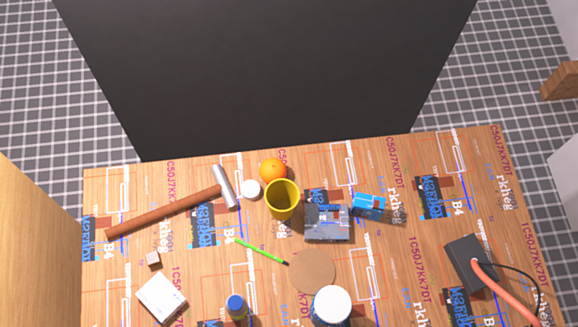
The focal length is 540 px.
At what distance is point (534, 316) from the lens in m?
0.924

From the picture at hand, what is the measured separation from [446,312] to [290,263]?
13.98 inches

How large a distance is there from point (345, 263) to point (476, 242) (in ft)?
0.958

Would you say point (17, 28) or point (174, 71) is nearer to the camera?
point (174, 71)

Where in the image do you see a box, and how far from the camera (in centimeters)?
[367,206], 117.7 centimeters

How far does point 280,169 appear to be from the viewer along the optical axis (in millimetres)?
1225

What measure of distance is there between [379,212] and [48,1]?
2.024 metres

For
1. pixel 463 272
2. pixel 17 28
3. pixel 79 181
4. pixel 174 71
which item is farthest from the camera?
pixel 17 28

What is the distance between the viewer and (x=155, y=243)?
3.951ft

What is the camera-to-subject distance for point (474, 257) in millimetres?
1174

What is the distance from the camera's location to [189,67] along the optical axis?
59.90 inches

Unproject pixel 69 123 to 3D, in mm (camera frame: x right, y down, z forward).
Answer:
(-908, -165, 2221)

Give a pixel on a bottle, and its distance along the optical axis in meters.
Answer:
[236,306], 1.057 meters

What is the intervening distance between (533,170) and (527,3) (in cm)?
87.5

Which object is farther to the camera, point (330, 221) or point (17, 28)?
point (17, 28)

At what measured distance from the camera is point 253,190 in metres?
1.239

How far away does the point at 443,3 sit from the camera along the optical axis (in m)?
1.409

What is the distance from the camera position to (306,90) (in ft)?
5.663

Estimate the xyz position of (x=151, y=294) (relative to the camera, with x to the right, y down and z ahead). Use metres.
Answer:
(-0.290, 0.277, 1.132)

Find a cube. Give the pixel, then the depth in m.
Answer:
(153,259), 1.162 m
